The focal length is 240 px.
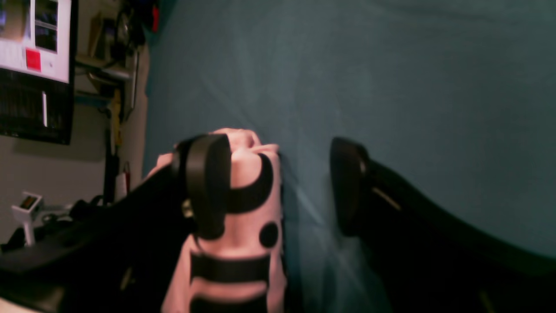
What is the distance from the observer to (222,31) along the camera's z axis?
0.31 m

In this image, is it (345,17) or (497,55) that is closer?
(497,55)

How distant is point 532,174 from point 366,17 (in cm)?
11.6

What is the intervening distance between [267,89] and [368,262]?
0.535ft

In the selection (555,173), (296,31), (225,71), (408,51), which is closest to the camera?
(555,173)

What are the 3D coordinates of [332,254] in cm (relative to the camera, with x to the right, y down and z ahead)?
(3.3, 6.2, 14.9)

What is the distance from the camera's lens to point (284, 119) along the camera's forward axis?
199mm

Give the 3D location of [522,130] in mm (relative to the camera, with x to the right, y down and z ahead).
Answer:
(92, -10, 89)

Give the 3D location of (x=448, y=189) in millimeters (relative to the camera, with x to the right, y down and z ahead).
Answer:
(75, 14, 105)

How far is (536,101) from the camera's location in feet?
0.28

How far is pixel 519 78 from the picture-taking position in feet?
0.30

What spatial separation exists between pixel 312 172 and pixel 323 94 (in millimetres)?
56

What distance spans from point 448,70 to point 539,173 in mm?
54

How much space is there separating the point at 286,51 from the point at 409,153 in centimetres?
13.6

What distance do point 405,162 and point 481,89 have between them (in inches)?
1.70

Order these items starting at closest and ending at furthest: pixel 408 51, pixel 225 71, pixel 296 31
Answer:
pixel 408 51, pixel 296 31, pixel 225 71

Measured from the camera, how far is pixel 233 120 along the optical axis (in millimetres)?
261

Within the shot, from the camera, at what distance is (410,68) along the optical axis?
0.12 metres

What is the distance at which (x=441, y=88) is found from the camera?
111mm

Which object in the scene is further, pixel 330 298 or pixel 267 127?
pixel 267 127

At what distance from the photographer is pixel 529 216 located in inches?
3.37

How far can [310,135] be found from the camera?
17.4 centimetres

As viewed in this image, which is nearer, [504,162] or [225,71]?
[504,162]
